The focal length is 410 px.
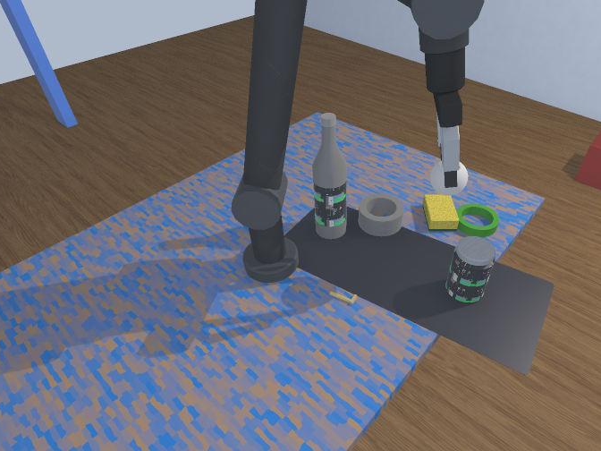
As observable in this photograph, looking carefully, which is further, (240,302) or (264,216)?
(240,302)

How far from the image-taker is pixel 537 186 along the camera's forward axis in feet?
7.619

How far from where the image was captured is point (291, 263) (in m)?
0.884

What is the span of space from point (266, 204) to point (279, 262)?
17.6cm

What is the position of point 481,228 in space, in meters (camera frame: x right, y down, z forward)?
(0.431, 0.008, 0.940)

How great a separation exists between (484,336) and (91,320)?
0.772 meters

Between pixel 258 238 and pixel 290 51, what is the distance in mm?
378

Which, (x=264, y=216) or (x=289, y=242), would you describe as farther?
(x=289, y=242)

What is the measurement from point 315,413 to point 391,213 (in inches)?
21.17

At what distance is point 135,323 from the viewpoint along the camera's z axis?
0.837m

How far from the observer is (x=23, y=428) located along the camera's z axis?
69.4 centimetres

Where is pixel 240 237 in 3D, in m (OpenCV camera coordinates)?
(-0.147, 0.030, 1.011)

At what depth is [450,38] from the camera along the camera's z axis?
54.9cm

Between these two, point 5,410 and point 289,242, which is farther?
point 289,242

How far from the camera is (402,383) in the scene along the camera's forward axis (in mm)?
711

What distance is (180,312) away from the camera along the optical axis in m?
0.849

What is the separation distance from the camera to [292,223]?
3.410ft

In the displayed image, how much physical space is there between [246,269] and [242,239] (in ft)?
0.408

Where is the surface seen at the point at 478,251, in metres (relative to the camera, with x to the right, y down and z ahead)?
(0.336, 0.049, 0.748)

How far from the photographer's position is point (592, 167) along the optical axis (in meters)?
2.233

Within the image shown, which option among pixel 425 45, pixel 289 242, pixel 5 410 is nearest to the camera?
pixel 425 45

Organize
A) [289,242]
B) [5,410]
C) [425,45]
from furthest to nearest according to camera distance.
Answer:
[289,242] > [5,410] > [425,45]

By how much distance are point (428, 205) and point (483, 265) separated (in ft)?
0.960
